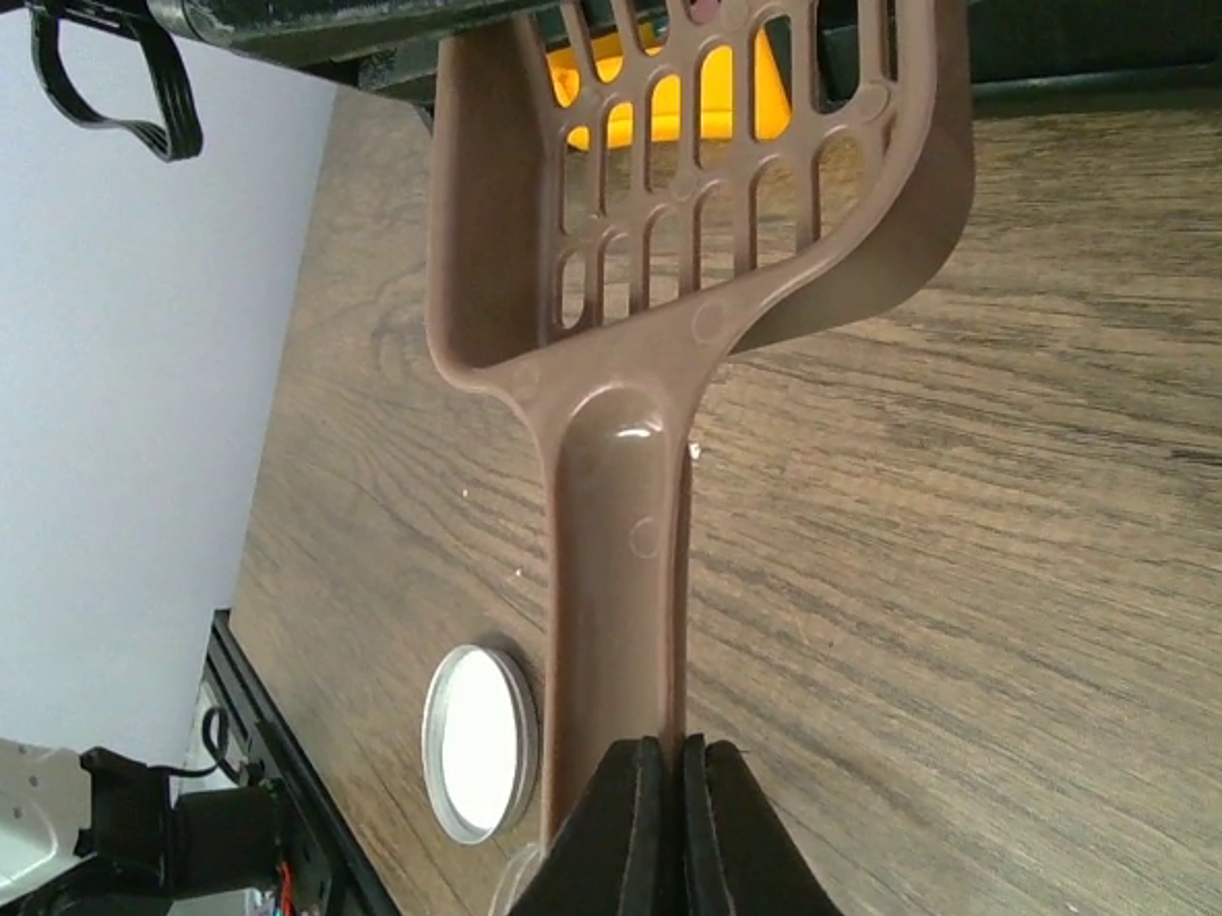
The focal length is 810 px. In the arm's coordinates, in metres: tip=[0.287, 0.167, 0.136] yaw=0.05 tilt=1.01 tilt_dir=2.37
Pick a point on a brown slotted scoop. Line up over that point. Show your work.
Brown slotted scoop: at (604, 391)
Spot straight below the gripper: (1090, 742)
Error right in the picture: about -0.002 m
Error up in the picture: about 0.047 m
Picture right, in the arm's axes = (cos(yaw), sin(yaw)) = (cos(0.05), sin(0.05)) = (0.999, 0.050)
Picture up, in the arm's axes = (-sin(yaw), cos(yaw)) = (-0.050, 0.999)
Move = error right * picture right + error up * picture up = -0.002 * (0.999, 0.050) + 0.047 * (-0.050, 0.999) = (-0.004, 0.047) m
Target = tip + move = (0.287, 0.167) + (-0.004, 0.047) = (0.283, 0.214) m
Length of the move = sqrt((-0.004)^2 + 0.047^2) = 0.047 m
Lined up to begin with (within 0.02 m)? 0.047 >= 0.02, so no
